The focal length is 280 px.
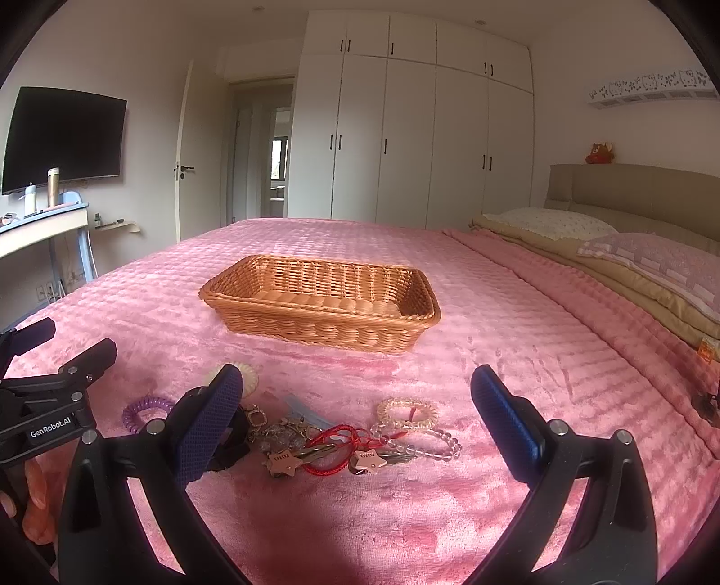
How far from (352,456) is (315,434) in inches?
1.39

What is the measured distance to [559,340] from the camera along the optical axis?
0.37 m

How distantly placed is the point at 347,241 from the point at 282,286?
1.641ft

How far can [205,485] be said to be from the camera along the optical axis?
0.433 ft

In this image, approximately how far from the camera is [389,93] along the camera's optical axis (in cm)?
175.9

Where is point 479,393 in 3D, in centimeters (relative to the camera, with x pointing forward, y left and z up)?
(9.8, -4.8, -4.0)

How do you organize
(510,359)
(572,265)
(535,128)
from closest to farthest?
(510,359) < (572,265) < (535,128)

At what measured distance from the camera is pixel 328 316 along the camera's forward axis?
27.6 centimetres

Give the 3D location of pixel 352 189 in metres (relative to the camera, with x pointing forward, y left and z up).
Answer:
(2.044, 0.051, 0.800)

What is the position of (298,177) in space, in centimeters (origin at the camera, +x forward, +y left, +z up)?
(200.0, 47.2, 90.3)

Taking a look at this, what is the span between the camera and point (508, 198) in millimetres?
2027

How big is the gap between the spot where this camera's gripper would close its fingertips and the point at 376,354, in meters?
0.19

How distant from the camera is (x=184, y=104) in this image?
5.144 feet

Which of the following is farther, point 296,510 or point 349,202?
point 349,202

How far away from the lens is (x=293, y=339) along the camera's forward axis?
0.32m

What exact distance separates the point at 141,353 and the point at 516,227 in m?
1.36

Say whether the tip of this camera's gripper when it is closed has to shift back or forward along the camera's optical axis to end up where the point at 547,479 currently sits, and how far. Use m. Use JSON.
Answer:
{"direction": "back", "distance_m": 0.086}

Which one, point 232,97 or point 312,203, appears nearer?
point 312,203

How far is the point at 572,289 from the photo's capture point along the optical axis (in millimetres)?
577

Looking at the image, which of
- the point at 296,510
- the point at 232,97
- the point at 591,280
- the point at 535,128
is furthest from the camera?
the point at 232,97

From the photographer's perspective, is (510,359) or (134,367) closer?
(134,367)

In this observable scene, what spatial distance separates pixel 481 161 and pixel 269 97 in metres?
2.73

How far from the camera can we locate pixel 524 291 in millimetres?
594

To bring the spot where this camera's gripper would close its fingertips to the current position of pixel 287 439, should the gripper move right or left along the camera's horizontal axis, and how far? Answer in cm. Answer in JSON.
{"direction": "left", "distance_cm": 5.6}

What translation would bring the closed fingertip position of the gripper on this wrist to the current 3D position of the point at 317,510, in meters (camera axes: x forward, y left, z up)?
(0.004, 0.027, -0.100)

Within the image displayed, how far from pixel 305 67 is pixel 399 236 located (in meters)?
1.77

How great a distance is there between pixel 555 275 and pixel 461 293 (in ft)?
1.36
